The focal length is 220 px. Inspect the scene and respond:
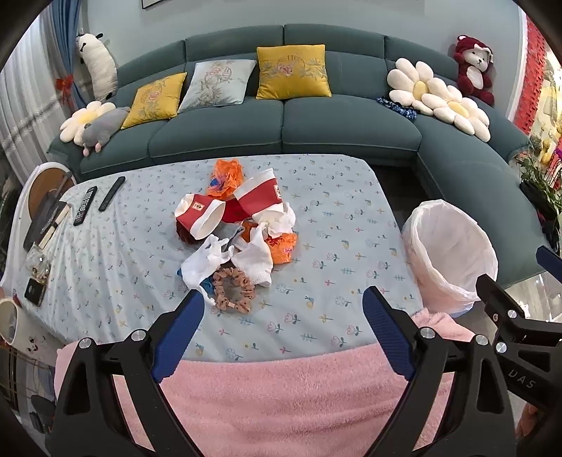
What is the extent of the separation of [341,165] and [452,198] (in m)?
0.482

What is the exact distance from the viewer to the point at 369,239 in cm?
39.1

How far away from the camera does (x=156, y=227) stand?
1.426 ft

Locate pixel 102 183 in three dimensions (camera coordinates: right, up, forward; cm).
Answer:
(-67.6, 16.9, 59.1)

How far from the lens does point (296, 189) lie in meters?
0.491

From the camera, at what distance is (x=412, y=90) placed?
101.9 centimetres

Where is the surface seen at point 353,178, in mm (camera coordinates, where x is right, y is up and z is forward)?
(180, 125, 512)

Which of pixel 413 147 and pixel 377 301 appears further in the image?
pixel 413 147

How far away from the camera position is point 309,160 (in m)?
0.569

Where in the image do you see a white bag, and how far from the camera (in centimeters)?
(453,260), 44.1 centimeters

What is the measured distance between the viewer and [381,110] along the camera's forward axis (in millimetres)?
923

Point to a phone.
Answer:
[35,289]

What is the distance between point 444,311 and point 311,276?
284 millimetres

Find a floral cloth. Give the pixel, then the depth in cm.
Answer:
(334, 225), 41.9 cm

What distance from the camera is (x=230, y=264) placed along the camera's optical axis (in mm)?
358

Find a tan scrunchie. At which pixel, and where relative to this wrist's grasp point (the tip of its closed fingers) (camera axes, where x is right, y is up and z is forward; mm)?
(233, 289), offset (-76, -62, 194)

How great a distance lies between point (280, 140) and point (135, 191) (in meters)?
0.633

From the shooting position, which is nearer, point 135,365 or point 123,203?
point 135,365

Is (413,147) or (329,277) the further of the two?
(413,147)

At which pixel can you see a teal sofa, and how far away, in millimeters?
(288, 127), 879 millimeters

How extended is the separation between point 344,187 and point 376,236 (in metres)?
0.149

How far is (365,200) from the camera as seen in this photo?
0.459 m
